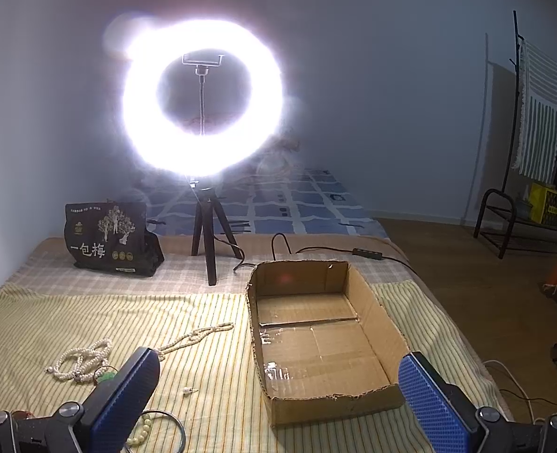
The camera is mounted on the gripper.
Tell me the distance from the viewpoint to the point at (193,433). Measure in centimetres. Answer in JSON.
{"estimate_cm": 24.0}
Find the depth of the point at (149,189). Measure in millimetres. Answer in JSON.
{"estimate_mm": 1223}
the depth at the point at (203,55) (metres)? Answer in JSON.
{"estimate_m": 0.414}
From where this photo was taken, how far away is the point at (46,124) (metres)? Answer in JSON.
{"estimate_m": 0.615}
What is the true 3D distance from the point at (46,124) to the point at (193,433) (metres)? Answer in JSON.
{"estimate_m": 0.888}
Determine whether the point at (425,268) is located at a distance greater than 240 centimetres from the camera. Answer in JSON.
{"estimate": false}
